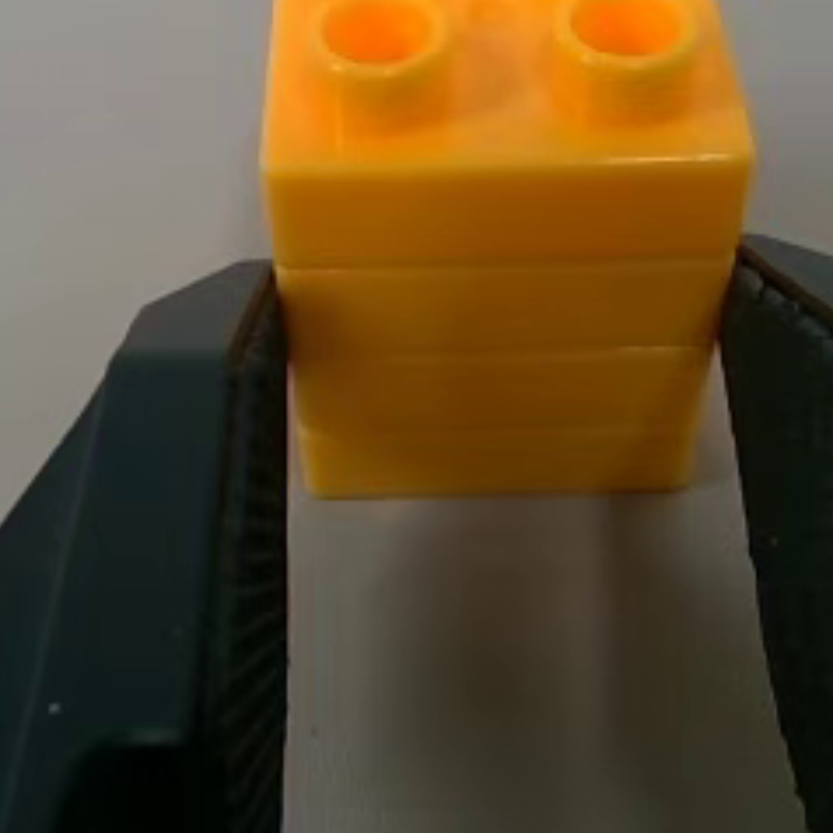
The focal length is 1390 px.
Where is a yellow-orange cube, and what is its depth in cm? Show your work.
Pixel: (498, 169)
Edges: (263, 180), (750, 166)
Size in the image = sqrt((750 - 263)**2 + (180 - 166)**2) = 487 px
Real size ~ 3.0 cm
Distance = focal length * real size / size in the image = 1390 * 3.0 / 487 = 8.6 cm
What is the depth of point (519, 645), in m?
0.10
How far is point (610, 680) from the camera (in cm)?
9.6
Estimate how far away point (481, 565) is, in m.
0.10
